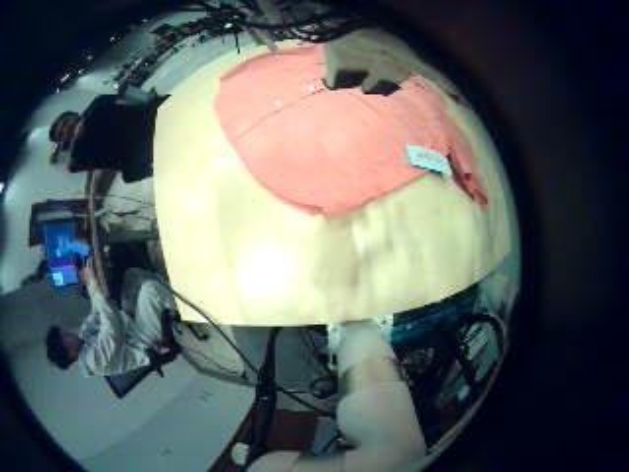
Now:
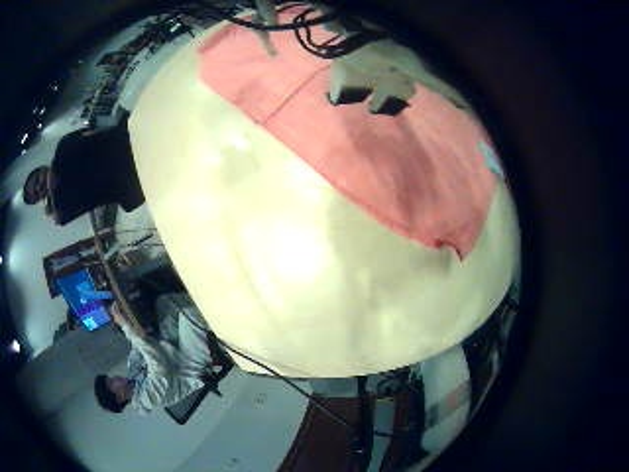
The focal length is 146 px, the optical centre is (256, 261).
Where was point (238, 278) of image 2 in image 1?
[197, 225]
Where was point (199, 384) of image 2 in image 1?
[144, 360]
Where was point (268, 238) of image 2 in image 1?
[219, 200]
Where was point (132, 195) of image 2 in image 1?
[135, 167]
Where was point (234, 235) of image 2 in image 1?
[203, 197]
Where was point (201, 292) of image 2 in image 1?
[170, 238]
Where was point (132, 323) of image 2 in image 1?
[99, 282]
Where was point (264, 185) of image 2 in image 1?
[224, 172]
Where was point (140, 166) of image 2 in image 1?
[159, 144]
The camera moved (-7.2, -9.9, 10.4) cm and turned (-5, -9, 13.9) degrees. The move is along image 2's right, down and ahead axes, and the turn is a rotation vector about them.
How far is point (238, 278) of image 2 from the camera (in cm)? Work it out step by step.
Same point in image 1: (197, 225)
Lens distortion: small
With the camera's turn undone = (197, 225) rotated by (5, 9, -13.9) degrees = (213, 226)
Parallax in y = 226 - 278 = -52 px
Pixels from centre = 226 - 261 = -35 px
Depth = (focal length * move down - pixels from centre * move ahead) / parallax = (146 * (-9.9) - (-35) * 10.4) / (-52) = (-1445.4 - (-364)) / (-52) = -1081.4 / (-52) = 20.8 cm
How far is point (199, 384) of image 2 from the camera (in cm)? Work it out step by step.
Same point in image 1: (144, 360)
Lens distortion: too large to triangulate
Depth: about 82.1 cm
